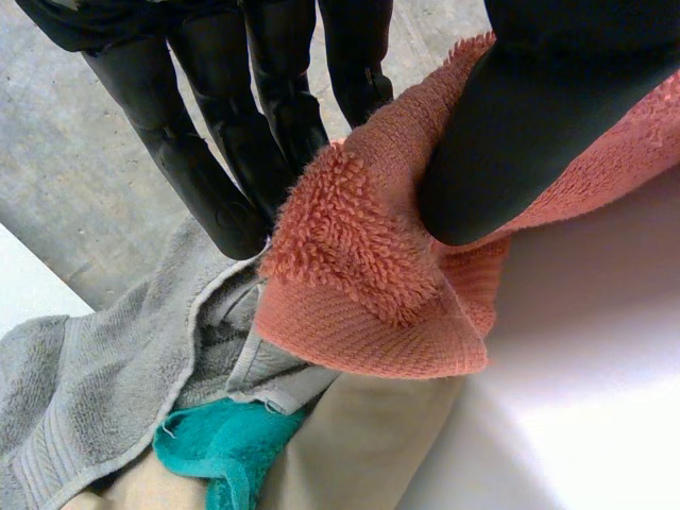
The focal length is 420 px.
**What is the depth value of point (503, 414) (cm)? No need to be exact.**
approx. 18 cm

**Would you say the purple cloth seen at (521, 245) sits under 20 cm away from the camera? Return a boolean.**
I don't see the purple cloth anywhere in the frame.

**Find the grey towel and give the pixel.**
(95, 393)

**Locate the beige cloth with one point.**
(351, 445)

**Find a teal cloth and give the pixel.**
(223, 445)

